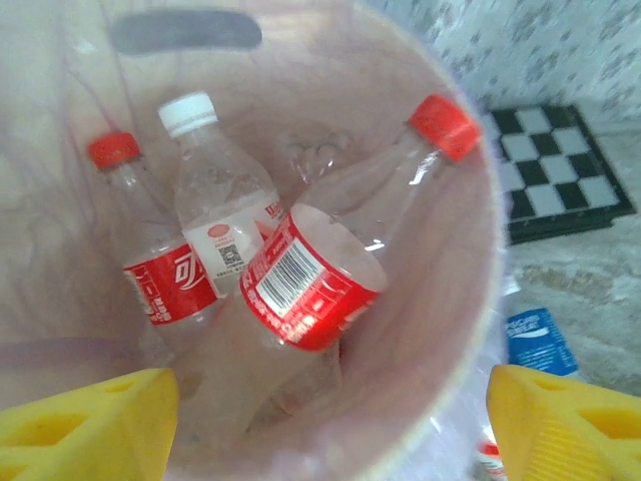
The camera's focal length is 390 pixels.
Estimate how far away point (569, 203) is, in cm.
48.9
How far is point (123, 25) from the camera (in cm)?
22.0
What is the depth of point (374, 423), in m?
0.14
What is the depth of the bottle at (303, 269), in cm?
18.8
